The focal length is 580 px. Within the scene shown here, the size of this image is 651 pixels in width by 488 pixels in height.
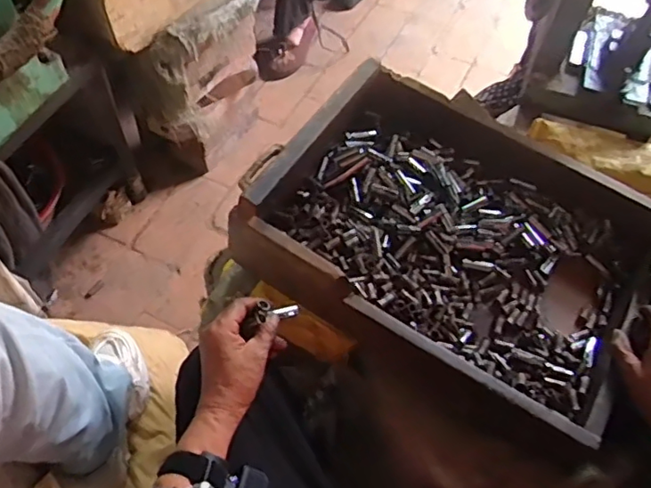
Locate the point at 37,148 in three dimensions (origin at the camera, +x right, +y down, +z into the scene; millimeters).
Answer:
(-596, -198, 1165)

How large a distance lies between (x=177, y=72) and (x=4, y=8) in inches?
13.44

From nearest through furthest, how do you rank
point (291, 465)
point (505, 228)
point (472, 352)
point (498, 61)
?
point (291, 465) → point (472, 352) → point (505, 228) → point (498, 61)

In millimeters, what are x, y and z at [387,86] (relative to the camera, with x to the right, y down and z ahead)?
(86, -220, 818)

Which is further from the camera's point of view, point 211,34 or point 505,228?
point 211,34

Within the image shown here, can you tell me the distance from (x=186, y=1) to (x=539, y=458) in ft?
3.05

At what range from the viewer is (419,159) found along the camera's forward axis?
0.78 metres

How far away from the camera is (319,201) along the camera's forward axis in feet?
2.46

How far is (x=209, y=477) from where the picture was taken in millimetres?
487

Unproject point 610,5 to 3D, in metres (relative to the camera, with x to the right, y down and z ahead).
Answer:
(0.536, -0.450, 1.133)

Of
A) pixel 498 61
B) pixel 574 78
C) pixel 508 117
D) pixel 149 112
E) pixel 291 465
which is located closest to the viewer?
pixel 291 465

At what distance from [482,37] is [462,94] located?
0.80m

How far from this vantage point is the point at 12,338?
1.540 feet

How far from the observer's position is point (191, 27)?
40.92 inches

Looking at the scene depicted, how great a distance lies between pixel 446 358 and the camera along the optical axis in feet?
2.09

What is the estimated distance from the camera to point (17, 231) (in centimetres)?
95.3

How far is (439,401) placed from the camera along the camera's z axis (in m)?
0.67

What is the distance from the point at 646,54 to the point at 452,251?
540 mm

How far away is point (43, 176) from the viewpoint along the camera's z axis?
1.19m

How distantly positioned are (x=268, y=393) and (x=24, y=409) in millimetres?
235

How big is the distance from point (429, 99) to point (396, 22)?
100.1cm

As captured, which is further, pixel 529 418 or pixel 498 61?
pixel 498 61
